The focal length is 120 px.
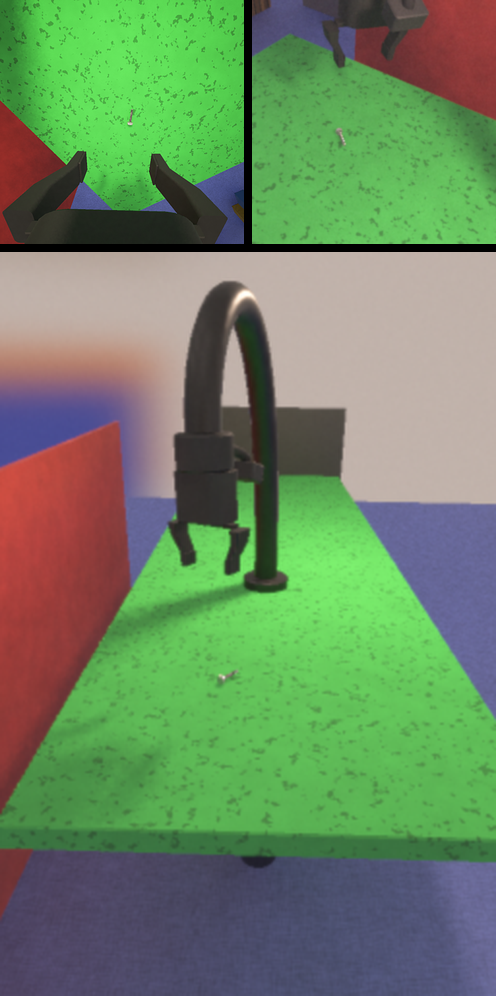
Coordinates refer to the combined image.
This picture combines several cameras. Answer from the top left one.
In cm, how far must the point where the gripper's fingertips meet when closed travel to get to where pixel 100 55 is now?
20.0

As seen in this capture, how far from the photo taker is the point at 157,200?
372mm

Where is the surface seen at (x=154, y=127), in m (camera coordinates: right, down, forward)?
(0.077, 0.014, 0.284)

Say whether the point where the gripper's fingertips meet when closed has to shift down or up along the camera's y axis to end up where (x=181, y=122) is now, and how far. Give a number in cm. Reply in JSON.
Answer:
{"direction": "up", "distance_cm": 3.9}

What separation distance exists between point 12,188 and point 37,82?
442 millimetres

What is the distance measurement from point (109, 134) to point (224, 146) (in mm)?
303

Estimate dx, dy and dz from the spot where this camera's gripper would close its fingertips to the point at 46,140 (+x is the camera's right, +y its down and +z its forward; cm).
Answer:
(-17.4, 0.4, 16.0)

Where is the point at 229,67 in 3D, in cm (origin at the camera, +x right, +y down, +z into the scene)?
(22.0, -11.2, 24.5)

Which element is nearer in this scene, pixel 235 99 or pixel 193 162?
pixel 235 99

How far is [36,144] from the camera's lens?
0.62m

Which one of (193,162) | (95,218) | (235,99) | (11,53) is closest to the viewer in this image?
(95,218)

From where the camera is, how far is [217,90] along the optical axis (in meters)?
0.26

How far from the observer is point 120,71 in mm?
238

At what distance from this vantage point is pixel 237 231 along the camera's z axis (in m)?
1.71

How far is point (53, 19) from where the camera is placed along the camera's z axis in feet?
0.67

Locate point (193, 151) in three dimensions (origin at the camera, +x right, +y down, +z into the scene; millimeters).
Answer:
(188, 76, 313)

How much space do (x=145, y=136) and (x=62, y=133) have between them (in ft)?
0.64

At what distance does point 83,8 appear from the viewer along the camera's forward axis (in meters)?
0.20

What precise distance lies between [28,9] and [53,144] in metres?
0.26

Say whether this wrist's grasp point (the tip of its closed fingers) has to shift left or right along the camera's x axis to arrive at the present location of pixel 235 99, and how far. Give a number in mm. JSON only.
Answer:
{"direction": "right", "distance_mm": 258}

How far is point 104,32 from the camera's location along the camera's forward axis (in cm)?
21.3

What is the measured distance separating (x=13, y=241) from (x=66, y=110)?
0.46 meters

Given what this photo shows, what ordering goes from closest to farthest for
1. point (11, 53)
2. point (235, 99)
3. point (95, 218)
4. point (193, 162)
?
point (95, 218), point (11, 53), point (235, 99), point (193, 162)

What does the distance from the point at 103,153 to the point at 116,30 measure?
263 millimetres

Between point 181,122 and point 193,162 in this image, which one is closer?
point 181,122

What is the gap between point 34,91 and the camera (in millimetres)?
242

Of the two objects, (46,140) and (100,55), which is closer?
(100,55)
